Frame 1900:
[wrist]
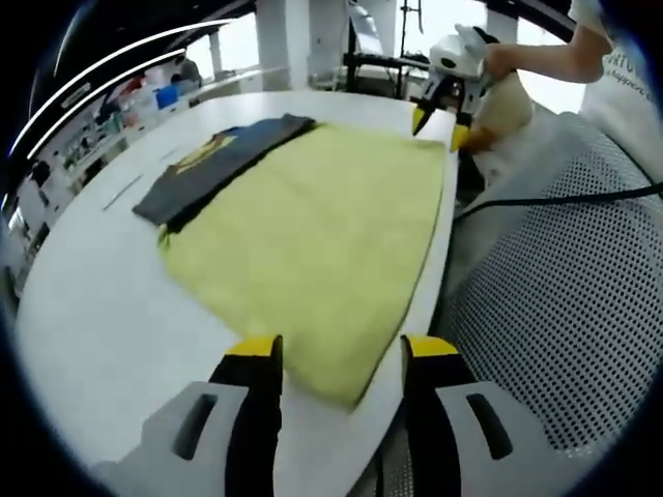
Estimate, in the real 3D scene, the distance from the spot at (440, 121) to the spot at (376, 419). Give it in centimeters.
Somewhere around 56.3 centimeters.
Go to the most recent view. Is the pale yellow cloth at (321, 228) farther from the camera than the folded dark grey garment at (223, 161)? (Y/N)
N
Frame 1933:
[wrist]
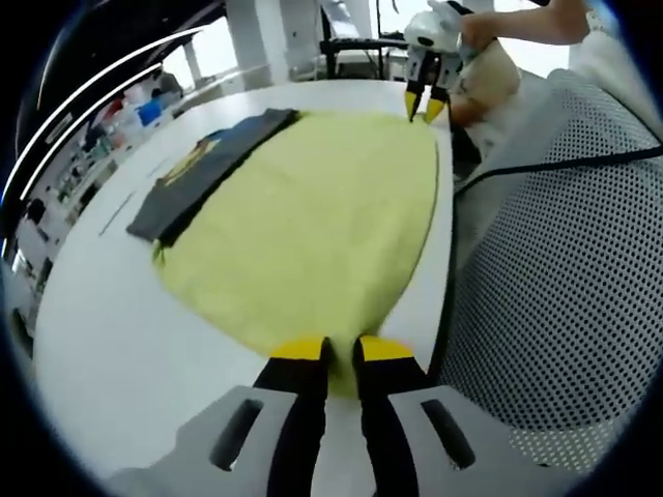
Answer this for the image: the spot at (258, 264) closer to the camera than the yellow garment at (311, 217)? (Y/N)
Y
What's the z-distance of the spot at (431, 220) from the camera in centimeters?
Close to 17.3 centimeters.
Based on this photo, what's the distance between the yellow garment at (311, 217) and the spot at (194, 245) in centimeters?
~12.1 centimeters
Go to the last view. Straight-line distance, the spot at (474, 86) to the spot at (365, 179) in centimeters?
About 84.8 centimeters.
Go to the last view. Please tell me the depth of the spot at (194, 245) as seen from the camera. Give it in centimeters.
I'd say 18.2 centimeters.
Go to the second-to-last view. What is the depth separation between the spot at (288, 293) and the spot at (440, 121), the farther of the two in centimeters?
Just about 27.8 centimeters.
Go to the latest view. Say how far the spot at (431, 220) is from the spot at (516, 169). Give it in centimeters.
Best guess: 8.5 centimeters.
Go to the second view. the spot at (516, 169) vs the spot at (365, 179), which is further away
Farther: the spot at (365, 179)
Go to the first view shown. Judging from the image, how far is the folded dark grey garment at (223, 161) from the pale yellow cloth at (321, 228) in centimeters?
21.8 centimeters or so.
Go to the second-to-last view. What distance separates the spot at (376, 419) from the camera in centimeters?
Looks like 9.7 centimeters.
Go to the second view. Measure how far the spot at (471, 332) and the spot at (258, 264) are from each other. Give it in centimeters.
I'd say 15.9 centimeters.
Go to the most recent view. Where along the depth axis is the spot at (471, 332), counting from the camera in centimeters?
Roughly 11.2 centimeters from the viewpoint.
